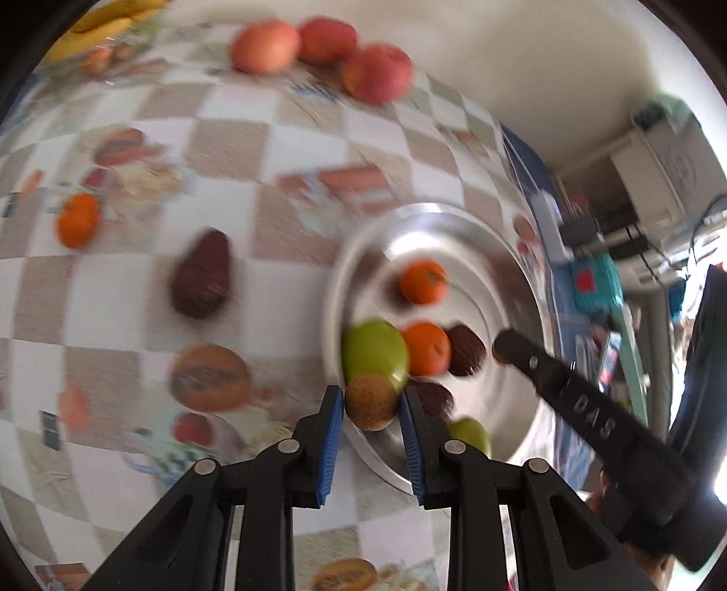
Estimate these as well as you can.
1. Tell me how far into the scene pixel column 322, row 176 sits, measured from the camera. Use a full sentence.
From the lens, pixel column 322, row 176 is about 19.4 cm away.
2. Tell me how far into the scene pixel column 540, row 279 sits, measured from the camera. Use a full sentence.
From the lens, pixel column 540, row 279 is about 31.5 cm away.
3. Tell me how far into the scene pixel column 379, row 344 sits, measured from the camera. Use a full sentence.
From the lens, pixel column 379, row 344 is about 15.7 cm away.
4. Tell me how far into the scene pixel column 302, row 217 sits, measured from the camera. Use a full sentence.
From the lens, pixel column 302, row 217 is about 18.5 cm away.
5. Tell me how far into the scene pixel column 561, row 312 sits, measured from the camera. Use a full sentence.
From the lens, pixel column 561, row 312 is about 32.2 cm away.
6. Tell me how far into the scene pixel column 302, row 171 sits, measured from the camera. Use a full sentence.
From the lens, pixel column 302, row 171 is about 18.8 cm away.
